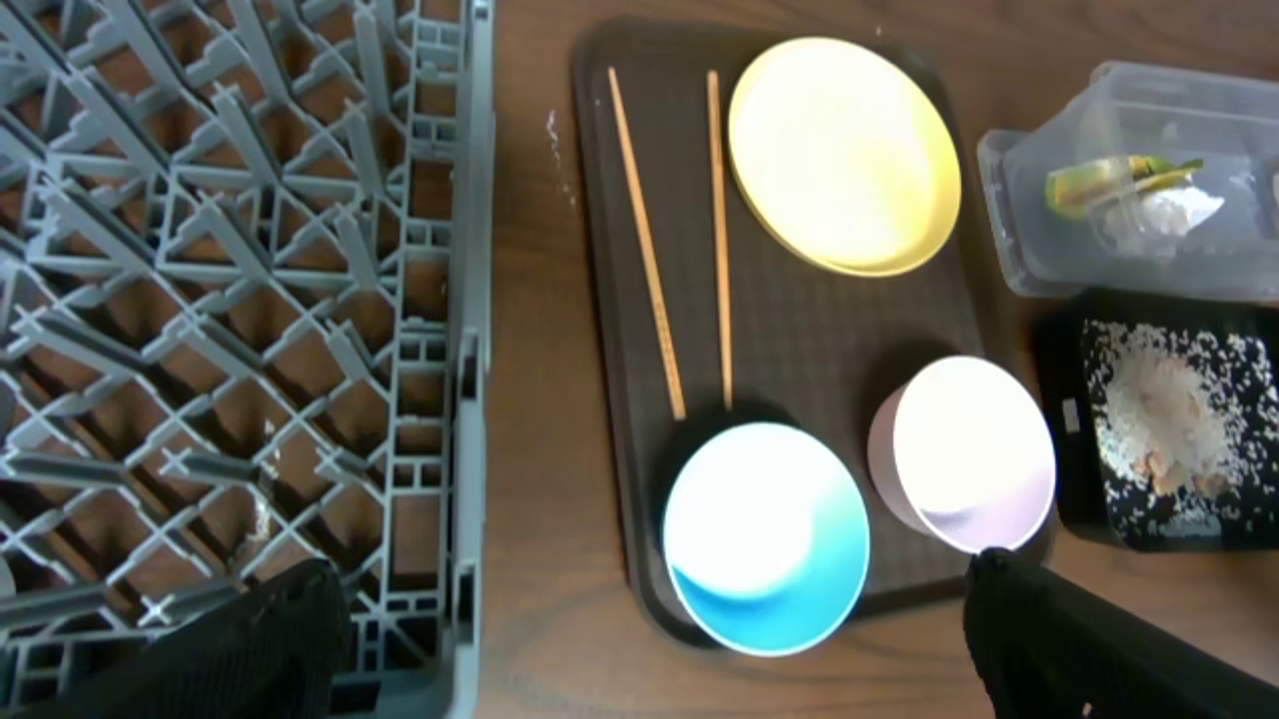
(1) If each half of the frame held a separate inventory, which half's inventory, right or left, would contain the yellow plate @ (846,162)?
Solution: right
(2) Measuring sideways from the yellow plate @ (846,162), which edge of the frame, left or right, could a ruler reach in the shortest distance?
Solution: right
